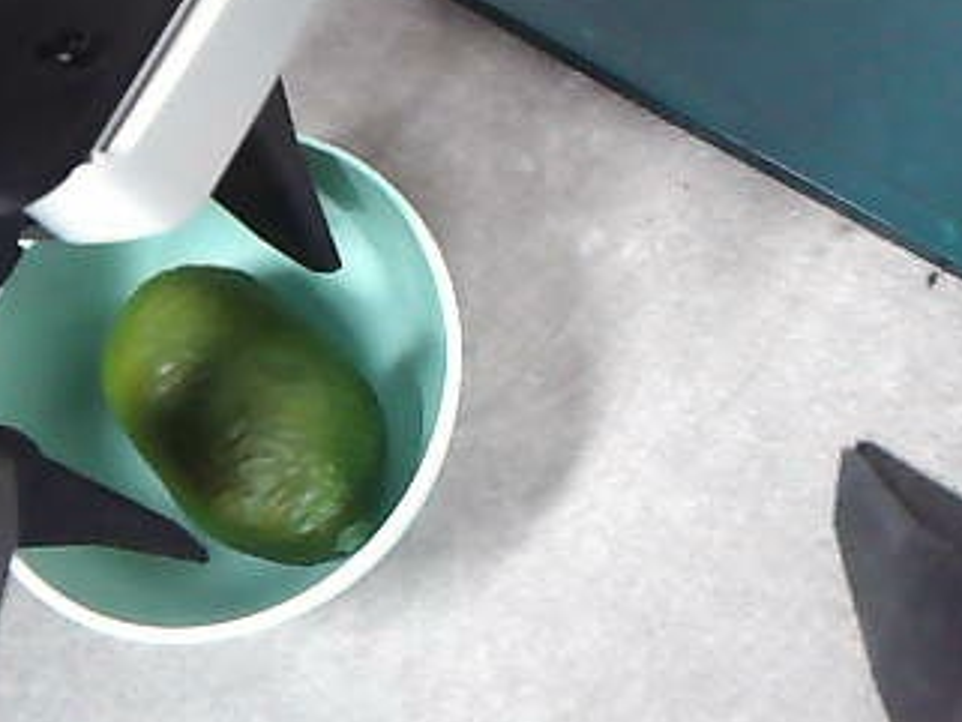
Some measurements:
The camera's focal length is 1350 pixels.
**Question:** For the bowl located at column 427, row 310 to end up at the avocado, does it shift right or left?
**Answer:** left

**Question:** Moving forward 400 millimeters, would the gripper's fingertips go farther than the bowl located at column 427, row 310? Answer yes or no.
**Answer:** yes

